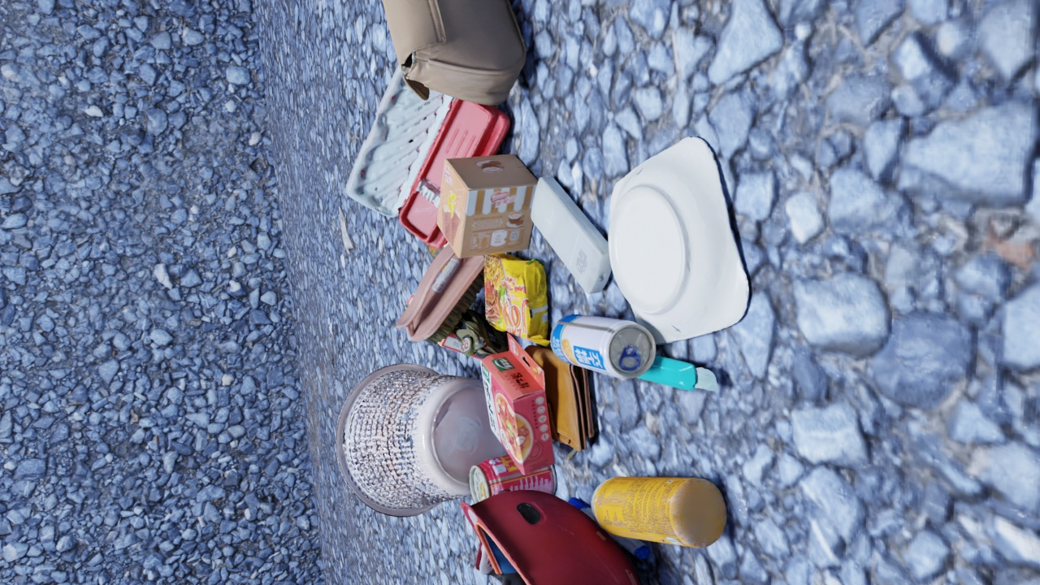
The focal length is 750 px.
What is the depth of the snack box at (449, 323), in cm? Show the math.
Opposite edges: (467, 293), (467, 355)
Real size ≈ 9.3 cm
Apparent size = 355 - 293 = 62 px
Distance = focal length * real size / apparent size = 750 * 9.3 / 62 = 112.5 cm
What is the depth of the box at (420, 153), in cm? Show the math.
Opposite edges: (492, 105), (423, 242)
Real size ≈ 19.3 cm
Apparent size = sqrt((492 - 423)^2 + (242 - 105)^2) = 153 px
Distance = focal length * real size / apparent size = 750 * 19.3 / 153 = 94.6 cm
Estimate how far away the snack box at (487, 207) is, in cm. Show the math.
Opposite edges: (487, 156), (487, 254)
Real size ≈ 11.8 cm
Apparent size = 254 - 156 = 98 px
Distance = focal length * real size / apparent size = 750 * 11.8 / 98 = 90.3 cm
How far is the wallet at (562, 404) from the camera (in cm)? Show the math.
Opposite edges: (549, 348), (580, 451)
Real size ≈ 12.5 cm
Apparent size = sqrt((580 - 549)^2 + (451 - 348)^2) = 108 px
Distance = focal length * real size / apparent size = 750 * 12.5 / 108 = 86.8 cm
